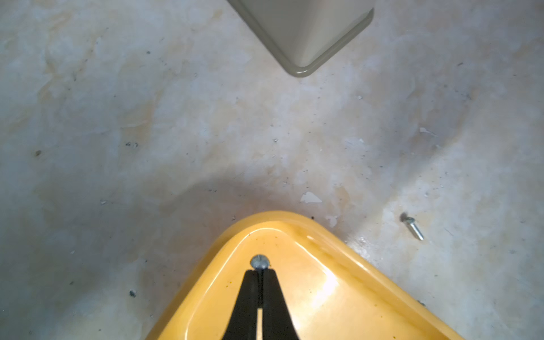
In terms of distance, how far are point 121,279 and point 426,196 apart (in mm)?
298

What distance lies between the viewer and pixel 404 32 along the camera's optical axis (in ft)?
0.715

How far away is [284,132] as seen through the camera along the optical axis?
192mm

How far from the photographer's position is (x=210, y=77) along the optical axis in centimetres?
19.5

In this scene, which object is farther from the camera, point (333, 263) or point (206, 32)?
point (206, 32)

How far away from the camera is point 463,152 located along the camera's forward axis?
0.202 metres

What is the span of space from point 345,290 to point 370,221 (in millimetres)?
65

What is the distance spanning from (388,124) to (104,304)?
12.21 inches

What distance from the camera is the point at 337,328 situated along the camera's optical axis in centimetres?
16.9

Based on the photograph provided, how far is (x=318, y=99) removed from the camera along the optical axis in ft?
0.653

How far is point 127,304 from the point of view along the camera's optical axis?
0.537 feet

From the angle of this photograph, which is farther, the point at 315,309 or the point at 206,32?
the point at 206,32

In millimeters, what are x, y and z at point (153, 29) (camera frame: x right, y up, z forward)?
(-118, 136, 198)

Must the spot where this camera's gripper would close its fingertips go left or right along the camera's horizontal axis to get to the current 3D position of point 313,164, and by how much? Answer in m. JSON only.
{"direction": "right", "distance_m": 0.046}

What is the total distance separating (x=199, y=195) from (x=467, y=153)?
28.1 cm

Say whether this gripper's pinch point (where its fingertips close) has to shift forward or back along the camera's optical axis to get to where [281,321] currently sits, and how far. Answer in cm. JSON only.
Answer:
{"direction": "back", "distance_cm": 3.3}

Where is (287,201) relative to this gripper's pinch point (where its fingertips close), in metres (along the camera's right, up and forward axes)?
(0.019, 0.022, 0.088)

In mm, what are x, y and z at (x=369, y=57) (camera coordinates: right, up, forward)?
(113, 116, 210)

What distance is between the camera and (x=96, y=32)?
19.4 cm

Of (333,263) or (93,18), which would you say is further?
(93,18)

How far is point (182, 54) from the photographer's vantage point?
0.196 metres

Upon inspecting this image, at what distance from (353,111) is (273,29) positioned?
110 mm

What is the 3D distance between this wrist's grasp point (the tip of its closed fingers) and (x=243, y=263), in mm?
83

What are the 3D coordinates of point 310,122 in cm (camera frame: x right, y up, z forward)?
(4.4, 4.5, 19.5)
